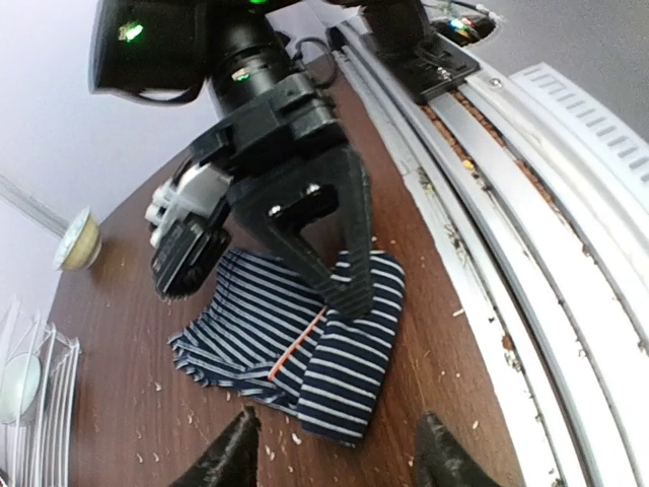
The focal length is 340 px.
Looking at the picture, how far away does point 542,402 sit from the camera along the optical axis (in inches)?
4.99

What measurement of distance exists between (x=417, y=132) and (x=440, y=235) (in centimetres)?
10.3

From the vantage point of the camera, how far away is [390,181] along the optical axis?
0.239m

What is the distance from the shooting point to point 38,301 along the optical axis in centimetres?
51.3

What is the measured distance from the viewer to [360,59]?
1.204ft

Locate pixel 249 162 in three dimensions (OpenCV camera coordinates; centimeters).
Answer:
(-3.9, -4.2, 15.1)

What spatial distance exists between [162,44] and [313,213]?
0.123m

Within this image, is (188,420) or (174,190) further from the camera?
(188,420)

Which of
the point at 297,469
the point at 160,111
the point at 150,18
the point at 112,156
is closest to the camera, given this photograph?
the point at 150,18

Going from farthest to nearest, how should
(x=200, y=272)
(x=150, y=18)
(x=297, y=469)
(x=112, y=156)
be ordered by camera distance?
(x=112, y=156) → (x=200, y=272) → (x=297, y=469) → (x=150, y=18)

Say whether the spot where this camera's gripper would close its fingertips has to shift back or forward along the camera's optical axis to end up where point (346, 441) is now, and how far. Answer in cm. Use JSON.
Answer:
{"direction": "forward", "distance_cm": 5.3}

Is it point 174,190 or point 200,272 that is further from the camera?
point 200,272

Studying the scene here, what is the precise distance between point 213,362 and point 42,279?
62.5cm

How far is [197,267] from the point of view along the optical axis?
196mm

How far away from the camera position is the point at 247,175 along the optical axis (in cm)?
16.2

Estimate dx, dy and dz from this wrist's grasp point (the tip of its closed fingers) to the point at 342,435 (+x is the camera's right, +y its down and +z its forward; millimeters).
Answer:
(3, 33, 51)

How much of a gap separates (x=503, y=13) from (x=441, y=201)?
0.875 feet

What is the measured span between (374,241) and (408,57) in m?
0.202

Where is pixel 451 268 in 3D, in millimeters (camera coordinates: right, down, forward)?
(66, 9, 185)

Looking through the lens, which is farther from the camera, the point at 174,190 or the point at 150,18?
the point at 174,190

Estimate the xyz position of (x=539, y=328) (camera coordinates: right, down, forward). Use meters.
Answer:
(0.101, 0.037, 0.144)

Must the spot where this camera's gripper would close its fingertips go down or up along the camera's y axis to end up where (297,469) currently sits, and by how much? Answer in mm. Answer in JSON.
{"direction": "down", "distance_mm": 68}

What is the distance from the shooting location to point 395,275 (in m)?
0.176

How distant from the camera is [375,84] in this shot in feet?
1.052

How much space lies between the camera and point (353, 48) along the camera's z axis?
39.4cm

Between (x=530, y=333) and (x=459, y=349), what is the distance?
38mm

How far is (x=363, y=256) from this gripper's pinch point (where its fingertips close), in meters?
0.083
